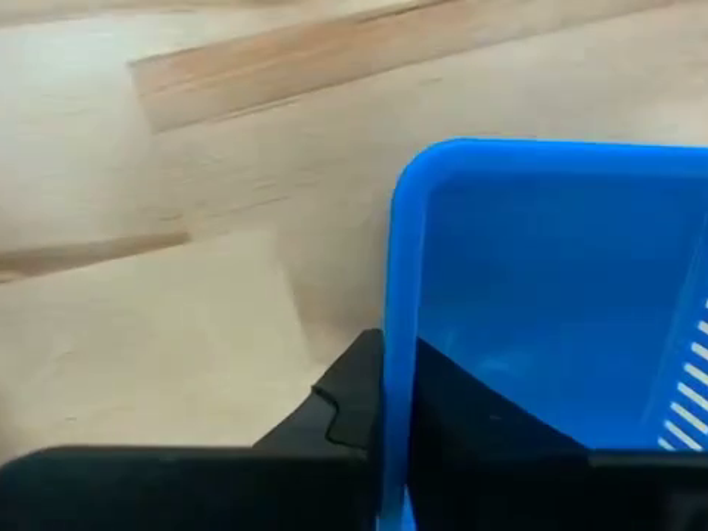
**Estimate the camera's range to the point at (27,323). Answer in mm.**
Close to 135 mm.

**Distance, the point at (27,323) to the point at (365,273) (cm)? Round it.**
It's about 10 cm.

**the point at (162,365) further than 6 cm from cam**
Yes

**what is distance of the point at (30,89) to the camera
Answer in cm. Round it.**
About 11 cm.

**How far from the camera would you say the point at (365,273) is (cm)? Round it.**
Its depth is about 14 cm.

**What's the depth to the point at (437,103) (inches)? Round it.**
Around 5 in.

